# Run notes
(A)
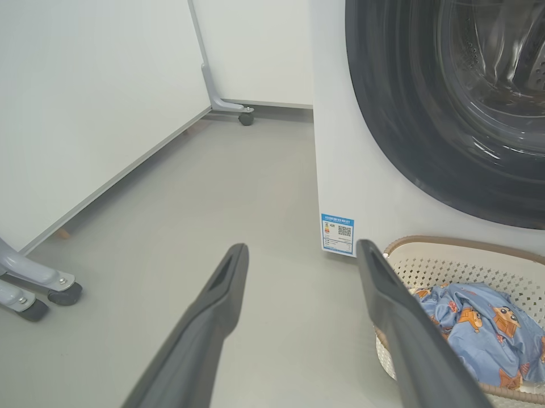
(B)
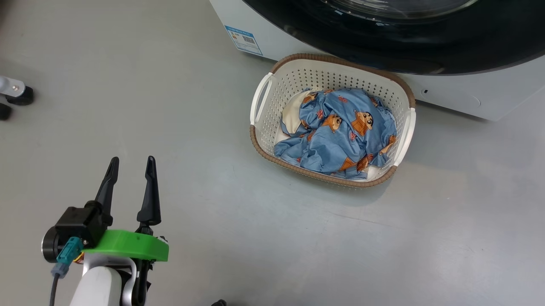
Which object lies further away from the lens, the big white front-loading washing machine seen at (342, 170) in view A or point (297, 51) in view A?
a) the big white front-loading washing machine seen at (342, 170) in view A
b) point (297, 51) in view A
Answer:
b)
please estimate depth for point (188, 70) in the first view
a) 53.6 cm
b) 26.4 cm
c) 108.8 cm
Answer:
c)
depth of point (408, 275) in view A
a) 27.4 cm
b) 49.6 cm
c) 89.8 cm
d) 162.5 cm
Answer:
b)
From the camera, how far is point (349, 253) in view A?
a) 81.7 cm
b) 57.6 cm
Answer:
b)
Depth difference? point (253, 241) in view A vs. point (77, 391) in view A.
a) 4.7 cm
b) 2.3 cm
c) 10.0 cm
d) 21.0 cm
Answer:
d)
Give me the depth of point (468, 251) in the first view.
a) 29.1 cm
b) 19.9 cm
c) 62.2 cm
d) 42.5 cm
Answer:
d)
